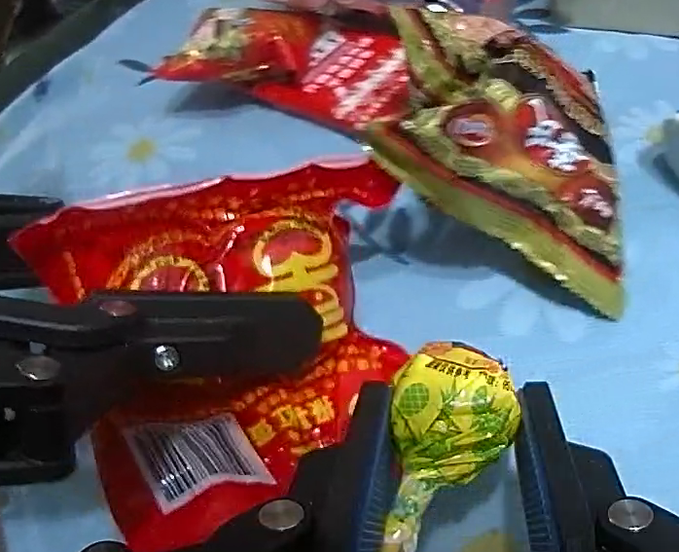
distance from camera to point (234, 268): 5 inches
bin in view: no
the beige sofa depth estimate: no beige sofa in view
